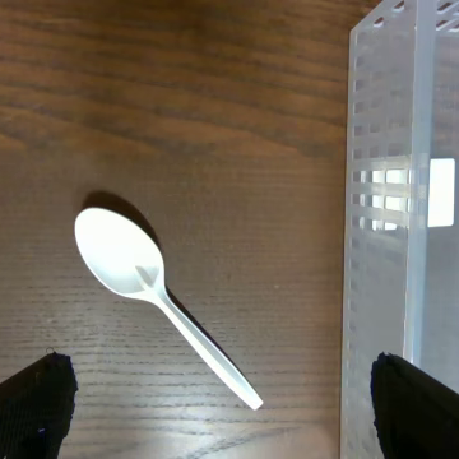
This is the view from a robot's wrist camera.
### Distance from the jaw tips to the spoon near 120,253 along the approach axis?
13.8 centimetres

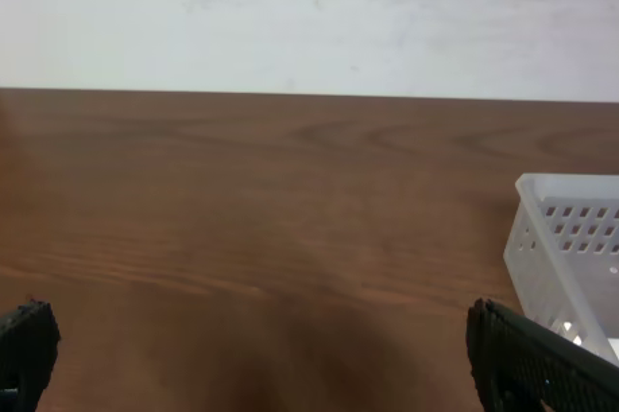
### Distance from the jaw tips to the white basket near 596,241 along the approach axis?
24.2 centimetres

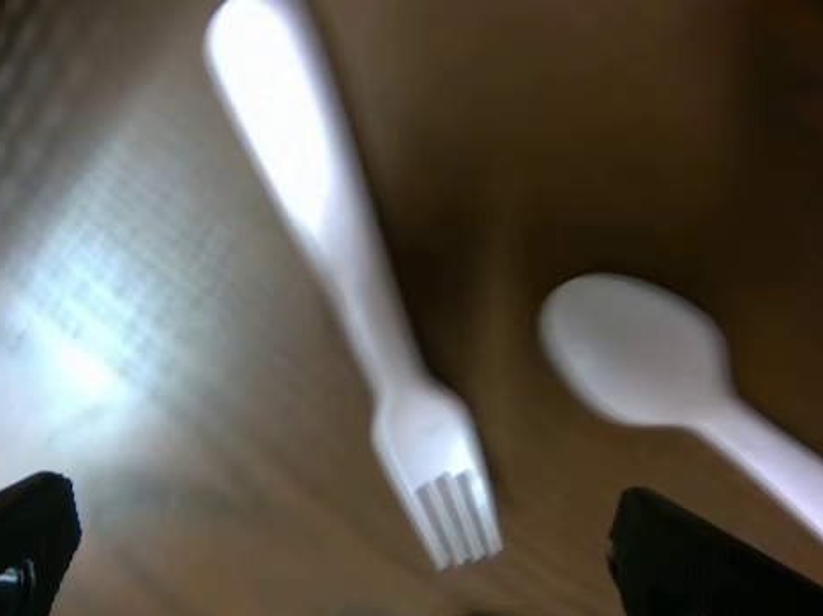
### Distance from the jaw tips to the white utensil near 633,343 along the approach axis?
6.3 centimetres

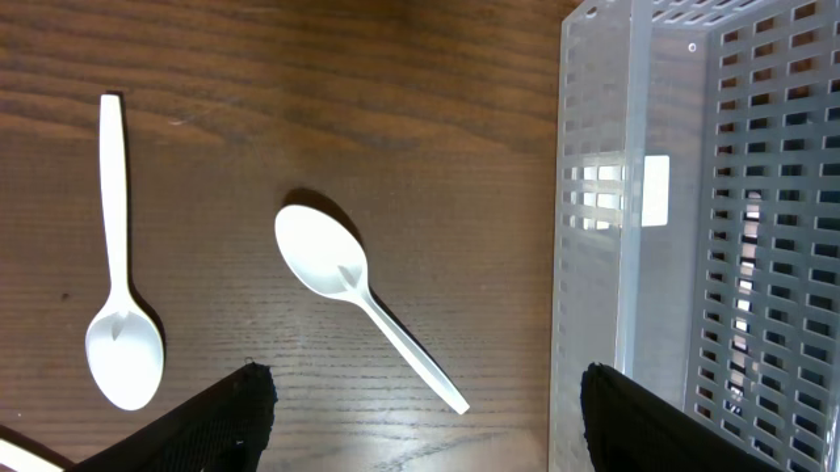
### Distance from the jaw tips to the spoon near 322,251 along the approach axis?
13.9 centimetres

